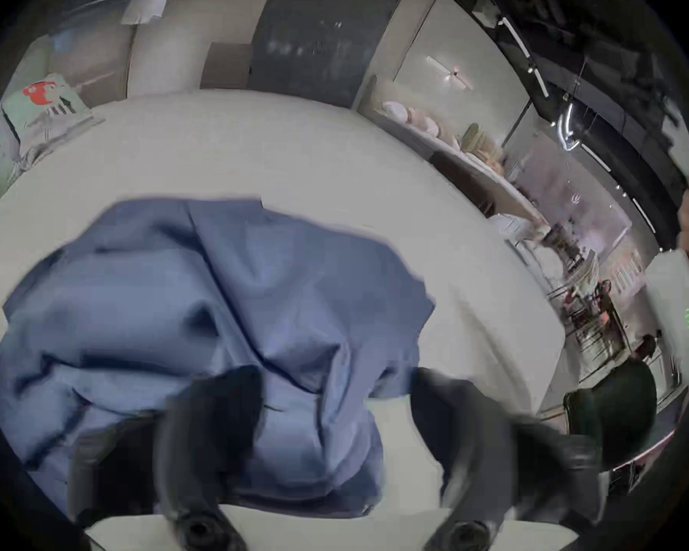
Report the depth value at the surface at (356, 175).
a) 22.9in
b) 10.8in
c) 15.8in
c)

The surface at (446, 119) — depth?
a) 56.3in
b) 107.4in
b)

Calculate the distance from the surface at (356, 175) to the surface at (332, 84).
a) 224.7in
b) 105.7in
b)

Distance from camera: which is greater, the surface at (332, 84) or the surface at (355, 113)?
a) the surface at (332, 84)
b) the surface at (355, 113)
a)

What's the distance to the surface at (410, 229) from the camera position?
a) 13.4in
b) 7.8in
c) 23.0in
a)

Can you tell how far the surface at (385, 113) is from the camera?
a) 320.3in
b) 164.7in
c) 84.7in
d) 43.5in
c)

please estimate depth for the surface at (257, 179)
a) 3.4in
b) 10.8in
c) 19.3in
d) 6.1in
b)

